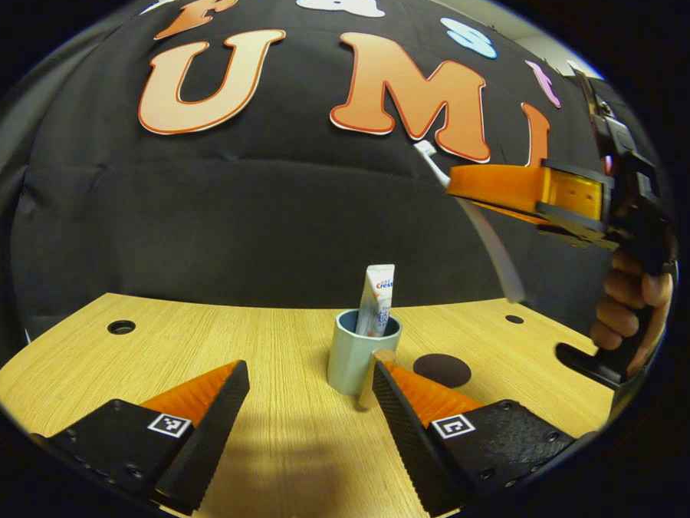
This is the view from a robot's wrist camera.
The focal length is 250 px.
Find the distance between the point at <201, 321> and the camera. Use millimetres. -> 387mm
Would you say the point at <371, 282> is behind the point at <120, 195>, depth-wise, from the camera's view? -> no
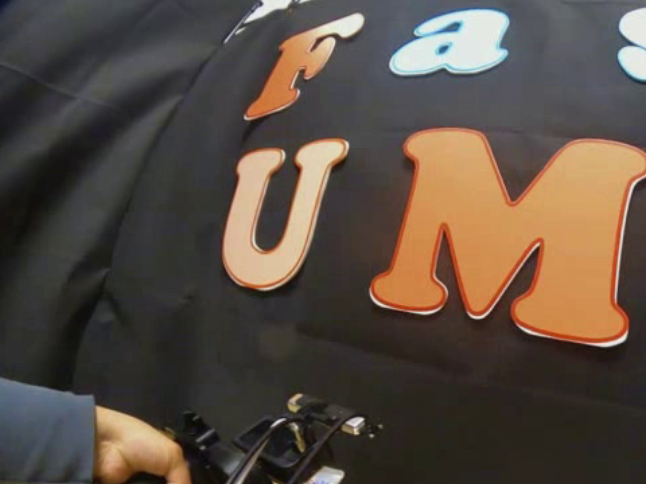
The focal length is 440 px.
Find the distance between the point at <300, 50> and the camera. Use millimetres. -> 965mm
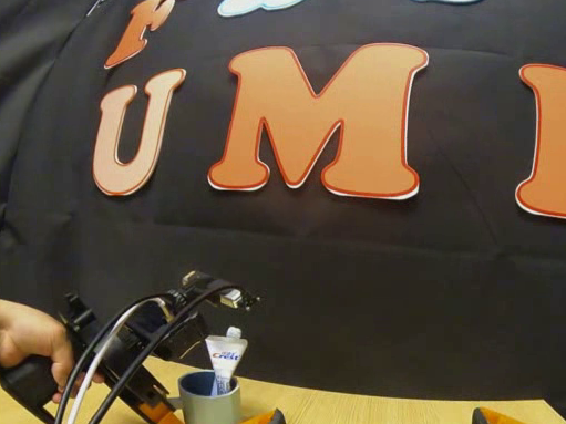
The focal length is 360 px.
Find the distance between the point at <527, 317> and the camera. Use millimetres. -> 433mm
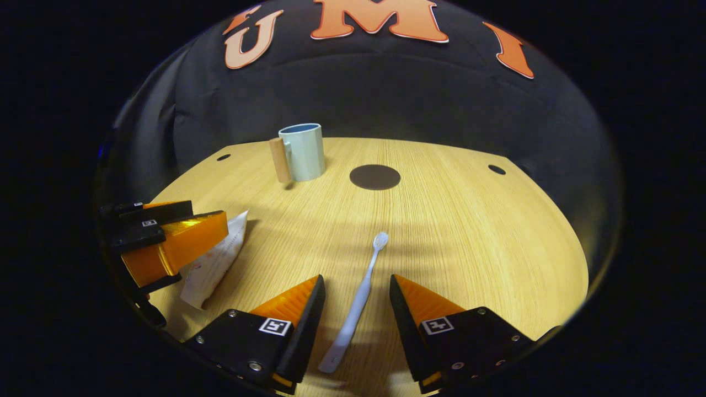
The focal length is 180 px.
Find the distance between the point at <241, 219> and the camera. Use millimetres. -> 201mm
